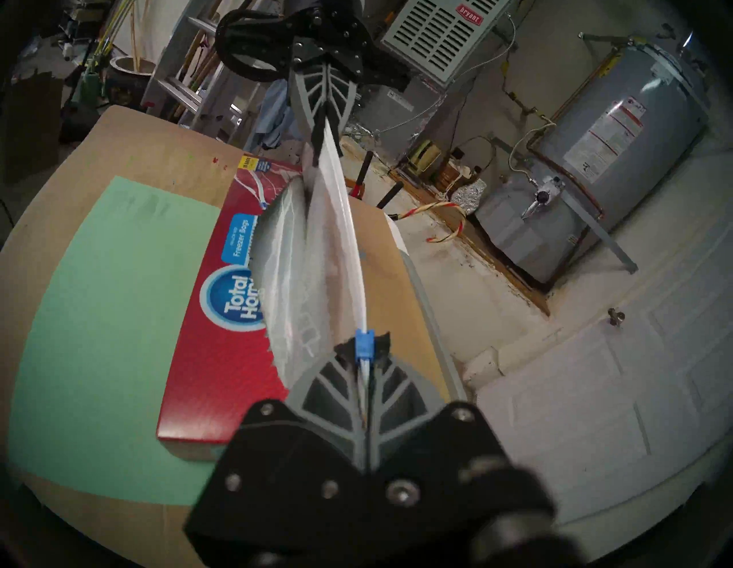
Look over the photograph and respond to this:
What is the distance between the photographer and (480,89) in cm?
153.6

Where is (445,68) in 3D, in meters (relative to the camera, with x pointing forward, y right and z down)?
(1.046, 0.344, -0.871)

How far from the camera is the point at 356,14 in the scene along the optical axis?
7.15 inches

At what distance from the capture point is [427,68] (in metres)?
1.071

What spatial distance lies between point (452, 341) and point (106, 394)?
5.521ft

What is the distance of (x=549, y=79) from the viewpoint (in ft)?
4.596

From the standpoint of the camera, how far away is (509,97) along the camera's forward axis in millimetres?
1509

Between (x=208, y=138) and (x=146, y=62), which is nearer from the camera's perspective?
(x=208, y=138)

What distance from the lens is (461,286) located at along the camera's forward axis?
145.3 centimetres

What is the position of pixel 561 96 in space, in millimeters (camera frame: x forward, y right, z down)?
(1417, 1198, -1095)

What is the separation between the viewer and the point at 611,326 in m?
1.025

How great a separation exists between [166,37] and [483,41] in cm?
184.5

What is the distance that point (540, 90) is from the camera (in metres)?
1.444

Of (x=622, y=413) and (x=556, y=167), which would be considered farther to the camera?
(x=556, y=167)

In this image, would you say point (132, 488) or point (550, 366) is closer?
point (132, 488)

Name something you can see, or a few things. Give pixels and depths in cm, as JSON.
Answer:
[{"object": "small blue zipper", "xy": [364, 343], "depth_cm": 11.4}]

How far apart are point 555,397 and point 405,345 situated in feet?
3.693

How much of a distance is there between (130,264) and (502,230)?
4.834 feet
